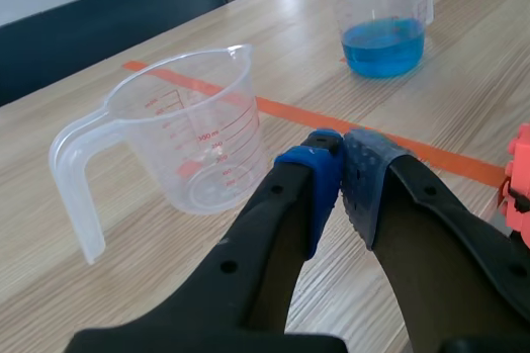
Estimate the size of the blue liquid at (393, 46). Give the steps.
Actual size ≈ 7.2 cm
Endpoints: (345, 54), (423, 42)
Size in the image = sqrt((423 - 345)^2 + (54 - 42)^2) = 79 px
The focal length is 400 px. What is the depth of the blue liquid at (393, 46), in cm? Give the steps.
Depth = focal length * actual size / size in the image = 400 * 7.2 / 79 = 36.5 cm
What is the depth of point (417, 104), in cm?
33.0
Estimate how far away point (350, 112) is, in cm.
34.0
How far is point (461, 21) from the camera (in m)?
0.46
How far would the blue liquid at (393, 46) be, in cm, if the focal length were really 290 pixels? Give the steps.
Depth = focal length * actual size / size in the image = 290 * 7.2 / 79 = 26.4 cm
